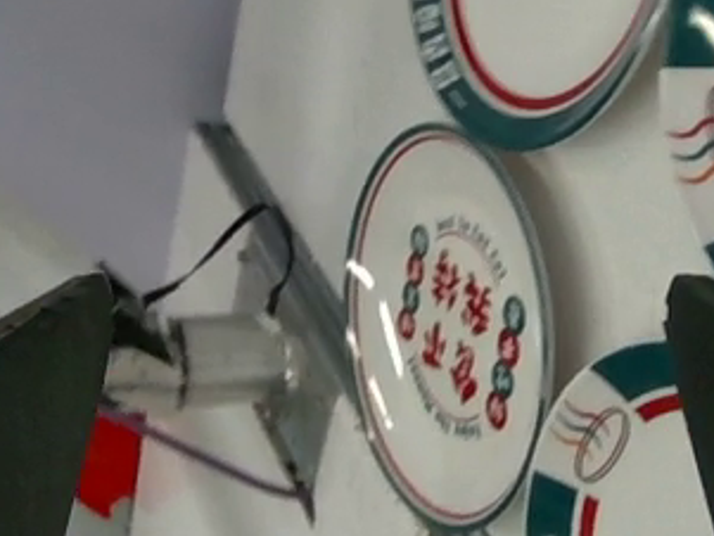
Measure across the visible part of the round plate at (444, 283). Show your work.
True size ≈ 19.2 cm
Edges: (434, 125), (462, 527)
Size in the image = √((462 − 434)² + (527 − 125)²) = 403 px
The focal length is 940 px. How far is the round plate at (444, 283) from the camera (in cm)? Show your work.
Depth = focal length × true size / size in the image = 940 × 19.2 / 403 = 44.8 cm
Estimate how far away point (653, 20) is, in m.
0.327
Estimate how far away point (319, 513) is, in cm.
62.2
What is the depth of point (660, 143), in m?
0.351
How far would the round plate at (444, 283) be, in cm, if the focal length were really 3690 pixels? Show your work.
Depth = focal length × true size / size in the image = 3690 × 19.2 / 403 = 175.8 cm
